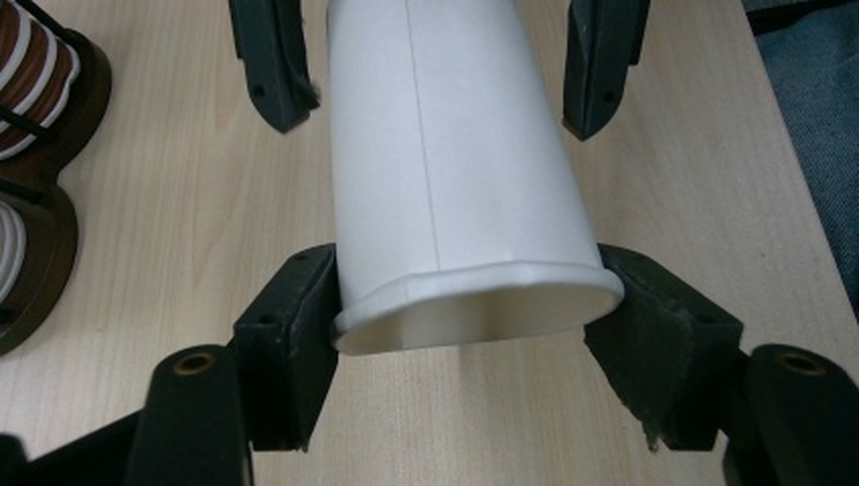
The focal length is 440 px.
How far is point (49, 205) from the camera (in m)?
0.235
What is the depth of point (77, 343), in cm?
21.7
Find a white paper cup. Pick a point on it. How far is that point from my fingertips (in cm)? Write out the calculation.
Where the fingertips would meet: at (466, 272), depth ≈ 11.4 cm
White paper cup: at (469, 262), depth ≈ 6.6 cm
Ahead = object depth − fingertip depth = 6.6 − 11.4 = -4.8 cm
Right of the fingertips ≈ -0.4 cm
Down from the fingertips ≈ -0.5 cm
Distance = √(ahead² + right² + down²) = √((-4.8)² + (-0.4)² + (-0.5)²) = 4.8 cm
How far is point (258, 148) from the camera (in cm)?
22.6
